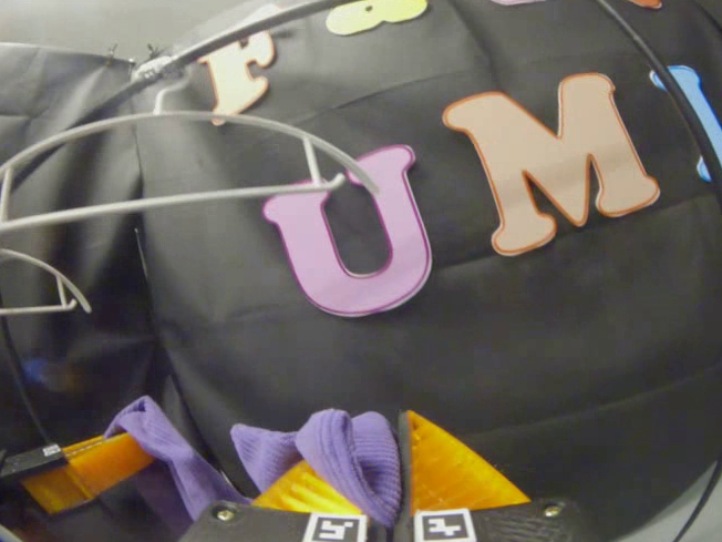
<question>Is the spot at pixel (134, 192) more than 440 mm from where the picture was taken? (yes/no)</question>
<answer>Yes</answer>
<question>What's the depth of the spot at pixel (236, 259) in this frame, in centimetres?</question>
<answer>65.1</answer>
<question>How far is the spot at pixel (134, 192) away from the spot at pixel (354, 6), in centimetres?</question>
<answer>67.5</answer>
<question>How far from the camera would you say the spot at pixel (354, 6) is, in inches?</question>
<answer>23.1</answer>
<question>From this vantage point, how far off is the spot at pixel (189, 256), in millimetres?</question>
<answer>663</answer>
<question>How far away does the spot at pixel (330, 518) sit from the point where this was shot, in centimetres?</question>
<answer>6.6</answer>
